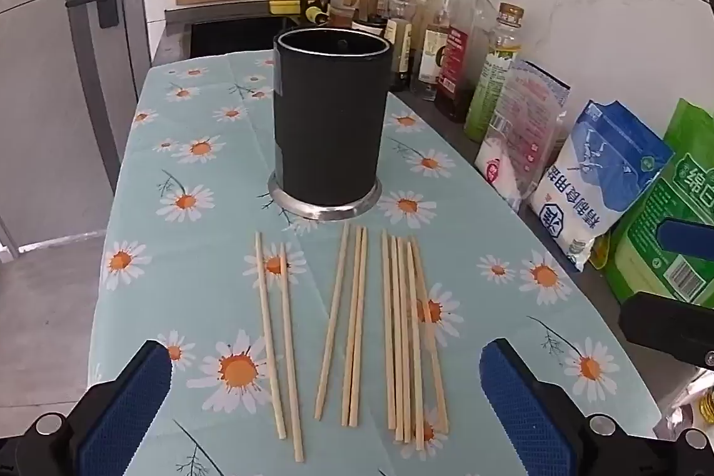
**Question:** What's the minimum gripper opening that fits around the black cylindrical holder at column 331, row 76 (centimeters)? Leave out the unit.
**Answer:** 10.0

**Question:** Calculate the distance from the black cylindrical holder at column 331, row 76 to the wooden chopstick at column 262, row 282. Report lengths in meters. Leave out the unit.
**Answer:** 0.176

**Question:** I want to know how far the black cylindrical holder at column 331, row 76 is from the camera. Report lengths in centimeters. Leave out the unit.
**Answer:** 28.8

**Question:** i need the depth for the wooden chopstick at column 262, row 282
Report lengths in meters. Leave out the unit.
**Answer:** 0.316

